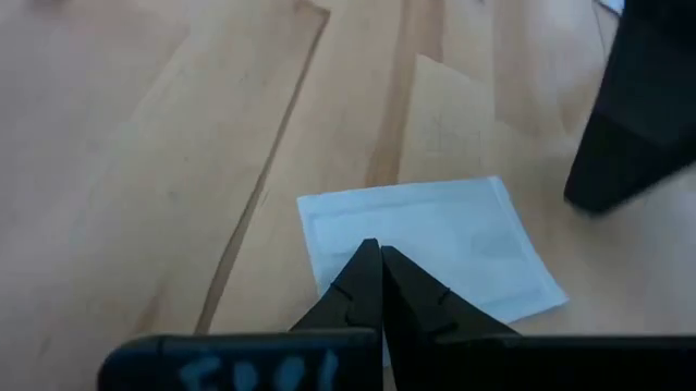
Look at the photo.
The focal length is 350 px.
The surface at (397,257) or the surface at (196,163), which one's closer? surface at (397,257)
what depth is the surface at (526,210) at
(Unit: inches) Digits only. 5.8
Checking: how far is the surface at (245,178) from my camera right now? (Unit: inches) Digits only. 4.7
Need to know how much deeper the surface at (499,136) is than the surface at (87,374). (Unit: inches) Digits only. 3.0
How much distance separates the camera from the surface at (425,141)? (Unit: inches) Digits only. 5.9
